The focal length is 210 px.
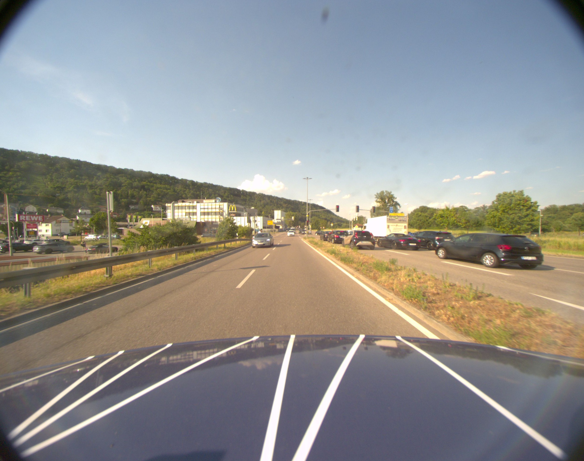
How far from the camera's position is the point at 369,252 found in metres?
14.4

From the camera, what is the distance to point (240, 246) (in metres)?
21.2

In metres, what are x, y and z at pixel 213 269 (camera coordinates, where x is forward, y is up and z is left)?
(9.27, -1.65, 3.60)

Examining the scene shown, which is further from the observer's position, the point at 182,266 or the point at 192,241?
the point at 192,241

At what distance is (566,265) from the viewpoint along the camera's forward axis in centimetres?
1037

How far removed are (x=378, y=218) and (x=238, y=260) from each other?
2132cm

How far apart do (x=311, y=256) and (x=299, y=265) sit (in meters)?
3.28

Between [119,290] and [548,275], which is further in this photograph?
[548,275]

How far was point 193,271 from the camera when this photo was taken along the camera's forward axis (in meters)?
9.04

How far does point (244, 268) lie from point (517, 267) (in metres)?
10.9

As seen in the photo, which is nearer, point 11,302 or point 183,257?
point 11,302

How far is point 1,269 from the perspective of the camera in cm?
808

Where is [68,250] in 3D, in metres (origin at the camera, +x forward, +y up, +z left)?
(34.40, -2.95, 37.71)

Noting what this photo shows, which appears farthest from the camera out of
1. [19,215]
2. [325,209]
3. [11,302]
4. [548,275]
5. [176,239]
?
[19,215]

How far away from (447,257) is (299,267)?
7.76 m

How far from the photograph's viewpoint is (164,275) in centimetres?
806

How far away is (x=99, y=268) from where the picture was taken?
19.7 ft

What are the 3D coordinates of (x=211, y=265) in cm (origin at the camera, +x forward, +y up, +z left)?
(1044, -167, 415)

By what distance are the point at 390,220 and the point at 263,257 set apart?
1825 centimetres

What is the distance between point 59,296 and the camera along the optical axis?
508cm

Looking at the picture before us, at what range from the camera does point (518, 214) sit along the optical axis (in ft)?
101

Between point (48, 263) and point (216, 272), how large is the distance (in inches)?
344

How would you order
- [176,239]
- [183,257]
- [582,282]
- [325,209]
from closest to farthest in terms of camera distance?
[582,282] → [183,257] → [176,239] → [325,209]
